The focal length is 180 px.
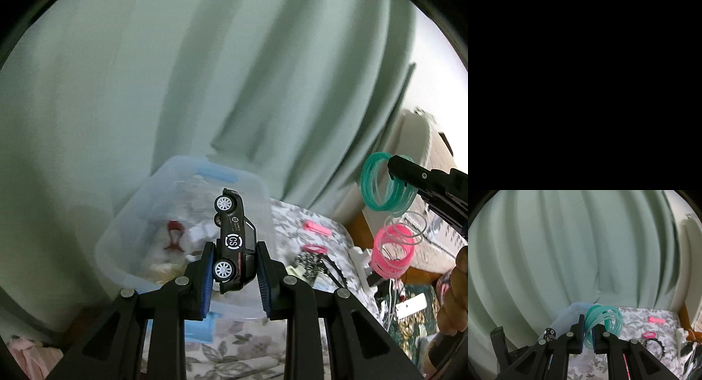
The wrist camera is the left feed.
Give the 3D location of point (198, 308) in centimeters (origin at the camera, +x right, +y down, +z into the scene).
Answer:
(-1.4, 4.6, 6.6)

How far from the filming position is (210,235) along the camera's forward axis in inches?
11.13

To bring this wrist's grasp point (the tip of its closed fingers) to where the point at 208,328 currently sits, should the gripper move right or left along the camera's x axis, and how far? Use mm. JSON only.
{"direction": "left", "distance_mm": 26}

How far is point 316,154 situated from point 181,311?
1.787ft

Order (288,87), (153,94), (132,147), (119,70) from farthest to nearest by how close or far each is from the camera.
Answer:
(288,87)
(132,147)
(153,94)
(119,70)

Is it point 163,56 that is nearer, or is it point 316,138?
point 163,56

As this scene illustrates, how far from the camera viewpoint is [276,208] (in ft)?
2.003

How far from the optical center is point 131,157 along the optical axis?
0.299 meters

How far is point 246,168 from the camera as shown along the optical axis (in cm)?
57.2

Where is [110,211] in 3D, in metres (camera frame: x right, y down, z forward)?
(-0.223, 0.019, 0.273)

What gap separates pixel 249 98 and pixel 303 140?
211 mm

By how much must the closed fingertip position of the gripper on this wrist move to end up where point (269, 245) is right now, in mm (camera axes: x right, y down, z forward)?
(50, 26, 104)

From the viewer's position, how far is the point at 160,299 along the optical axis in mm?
64

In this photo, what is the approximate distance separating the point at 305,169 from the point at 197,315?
21.66 inches

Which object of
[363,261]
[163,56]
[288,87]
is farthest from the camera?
[363,261]

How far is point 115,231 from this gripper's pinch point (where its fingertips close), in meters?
0.151

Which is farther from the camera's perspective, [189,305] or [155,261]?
[155,261]

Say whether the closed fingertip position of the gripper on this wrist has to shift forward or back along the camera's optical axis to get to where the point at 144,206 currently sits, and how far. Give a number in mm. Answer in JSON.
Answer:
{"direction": "forward", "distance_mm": 128}

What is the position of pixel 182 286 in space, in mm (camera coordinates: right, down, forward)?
(-24, 40, 75)

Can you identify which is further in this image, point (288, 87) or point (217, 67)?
point (288, 87)

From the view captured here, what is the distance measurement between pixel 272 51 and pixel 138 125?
380 millimetres

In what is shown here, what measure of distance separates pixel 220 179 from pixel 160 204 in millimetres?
140

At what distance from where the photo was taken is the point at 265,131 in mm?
476

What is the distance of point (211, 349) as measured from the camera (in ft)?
0.724

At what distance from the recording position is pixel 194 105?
15.69 inches

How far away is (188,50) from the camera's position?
29.9 cm

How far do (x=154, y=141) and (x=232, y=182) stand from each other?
0.195 metres
